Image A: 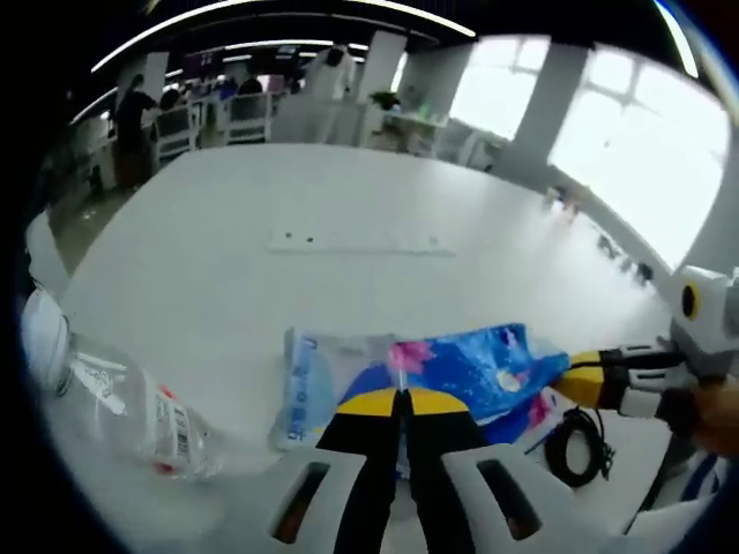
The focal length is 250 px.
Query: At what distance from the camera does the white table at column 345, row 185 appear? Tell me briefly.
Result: Around 50.1 centimeters.
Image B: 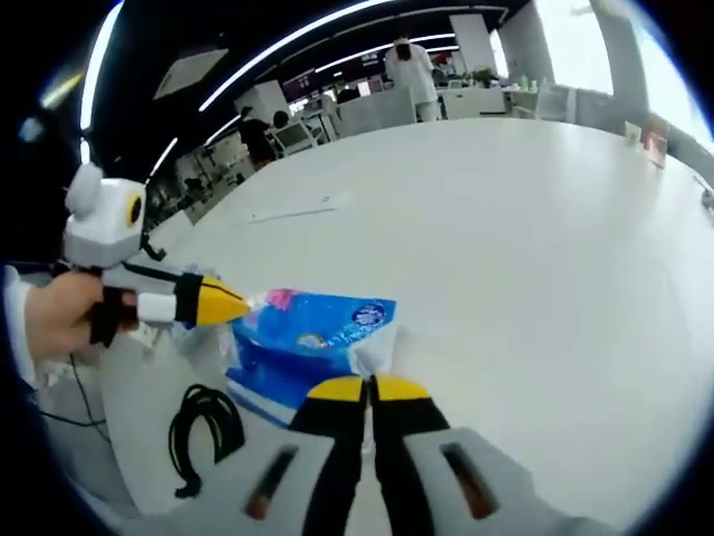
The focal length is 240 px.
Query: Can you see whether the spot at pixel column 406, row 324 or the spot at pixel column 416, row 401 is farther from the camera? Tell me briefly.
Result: The spot at pixel column 406, row 324, by depth.
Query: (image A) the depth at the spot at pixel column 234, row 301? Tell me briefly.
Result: I'd estimate 23.0 centimeters.
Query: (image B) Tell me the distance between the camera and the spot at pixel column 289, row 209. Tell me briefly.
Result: 42.4 centimeters, roughly.
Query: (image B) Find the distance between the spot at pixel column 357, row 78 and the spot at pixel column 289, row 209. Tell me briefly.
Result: It's about 307.1 centimeters.
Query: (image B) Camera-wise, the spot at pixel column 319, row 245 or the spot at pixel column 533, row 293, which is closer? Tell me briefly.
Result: The spot at pixel column 533, row 293 is closer.
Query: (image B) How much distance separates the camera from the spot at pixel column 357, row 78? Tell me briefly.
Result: Roughly 231.0 centimeters.
